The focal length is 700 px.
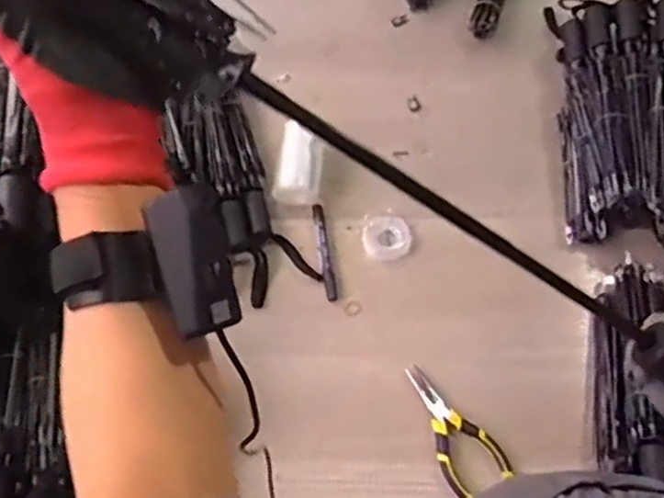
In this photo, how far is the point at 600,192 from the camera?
848mm

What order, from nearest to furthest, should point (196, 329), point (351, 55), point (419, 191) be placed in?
point (196, 329), point (419, 191), point (351, 55)

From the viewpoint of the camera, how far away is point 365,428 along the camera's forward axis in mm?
806

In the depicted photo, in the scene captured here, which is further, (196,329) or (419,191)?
(419,191)

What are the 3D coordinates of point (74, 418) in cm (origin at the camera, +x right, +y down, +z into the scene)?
(-12.4, 8.2, 33.6)

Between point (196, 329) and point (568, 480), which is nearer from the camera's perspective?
point (196, 329)

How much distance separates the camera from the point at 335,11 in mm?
1018

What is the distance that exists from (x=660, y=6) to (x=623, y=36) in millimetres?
53

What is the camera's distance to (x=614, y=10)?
0.909 m

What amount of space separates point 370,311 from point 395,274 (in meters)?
0.056

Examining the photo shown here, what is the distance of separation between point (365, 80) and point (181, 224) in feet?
2.315

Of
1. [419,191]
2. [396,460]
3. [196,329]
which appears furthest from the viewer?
[396,460]

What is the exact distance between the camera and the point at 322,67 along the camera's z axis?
0.999 metres

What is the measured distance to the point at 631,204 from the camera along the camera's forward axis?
33.00 inches

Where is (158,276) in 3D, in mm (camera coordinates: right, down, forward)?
(-84, 13, 338)

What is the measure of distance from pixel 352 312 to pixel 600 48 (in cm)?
46.1

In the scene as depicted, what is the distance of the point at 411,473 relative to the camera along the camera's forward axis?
78.2 centimetres

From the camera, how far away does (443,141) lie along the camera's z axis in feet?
3.125

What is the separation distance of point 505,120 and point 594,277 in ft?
0.795

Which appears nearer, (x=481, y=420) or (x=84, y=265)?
(x=84, y=265)

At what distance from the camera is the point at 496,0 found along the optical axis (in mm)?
991

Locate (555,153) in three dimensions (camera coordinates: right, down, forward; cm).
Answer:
(29.6, -12.6, 93.0)

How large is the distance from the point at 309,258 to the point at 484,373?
25.5 centimetres
